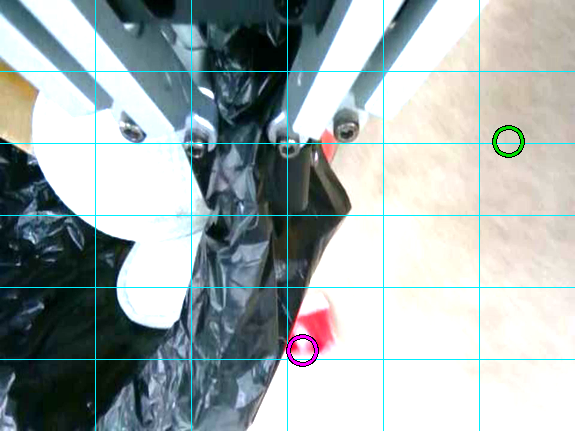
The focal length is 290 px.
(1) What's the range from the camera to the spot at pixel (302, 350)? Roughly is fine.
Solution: Approximately 642 mm.
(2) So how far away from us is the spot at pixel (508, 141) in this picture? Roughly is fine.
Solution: Approximately 397 mm.
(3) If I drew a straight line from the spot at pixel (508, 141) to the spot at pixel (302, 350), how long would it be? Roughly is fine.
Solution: Approximately 471 mm.
